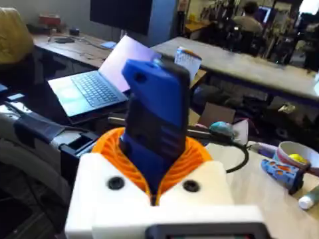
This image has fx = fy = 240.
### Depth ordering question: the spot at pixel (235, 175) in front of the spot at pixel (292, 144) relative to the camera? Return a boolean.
true

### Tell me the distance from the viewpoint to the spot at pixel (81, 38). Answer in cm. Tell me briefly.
It's roughly 194 centimetres from the lens.

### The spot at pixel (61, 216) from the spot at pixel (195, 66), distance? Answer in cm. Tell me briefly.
That's roughly 120 centimetres.

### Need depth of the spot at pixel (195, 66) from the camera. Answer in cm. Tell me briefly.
140 centimetres.

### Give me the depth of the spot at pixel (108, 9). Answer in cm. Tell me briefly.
Looks like 181 centimetres.

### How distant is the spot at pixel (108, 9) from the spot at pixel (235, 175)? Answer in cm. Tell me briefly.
Somewhere around 160 centimetres.

